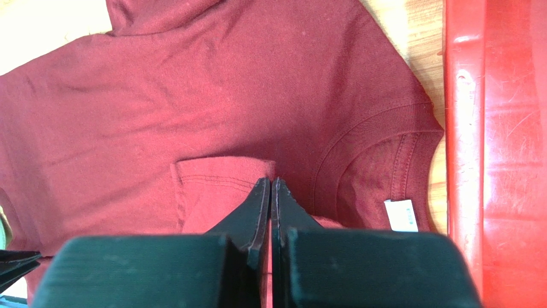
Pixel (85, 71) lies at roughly 12.3 inches from the camera.
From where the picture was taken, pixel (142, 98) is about 11.4 inches away.
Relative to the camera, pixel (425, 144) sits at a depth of 7.8 inches.
